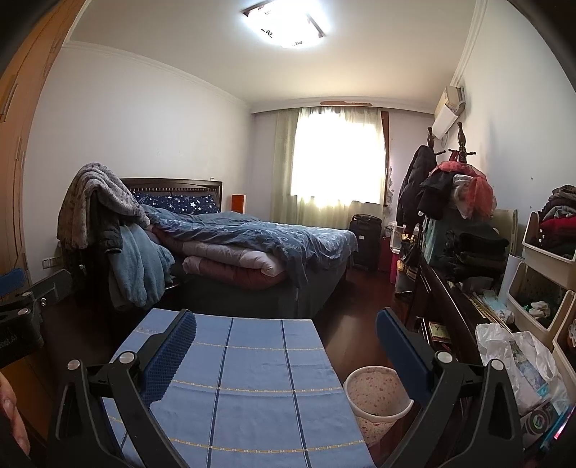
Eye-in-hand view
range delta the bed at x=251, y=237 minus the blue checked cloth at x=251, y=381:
0.52 m.
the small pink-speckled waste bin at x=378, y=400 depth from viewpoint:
0.58 m.
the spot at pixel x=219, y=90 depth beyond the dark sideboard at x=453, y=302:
2.14 m.
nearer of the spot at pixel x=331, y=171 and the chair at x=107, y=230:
The chair at x=107, y=230.
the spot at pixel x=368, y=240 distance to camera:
2.87 m.
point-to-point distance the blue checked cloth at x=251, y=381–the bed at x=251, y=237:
0.63 m.
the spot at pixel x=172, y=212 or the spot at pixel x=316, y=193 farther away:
The spot at pixel x=316, y=193.
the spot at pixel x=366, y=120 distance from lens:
2.86 m.
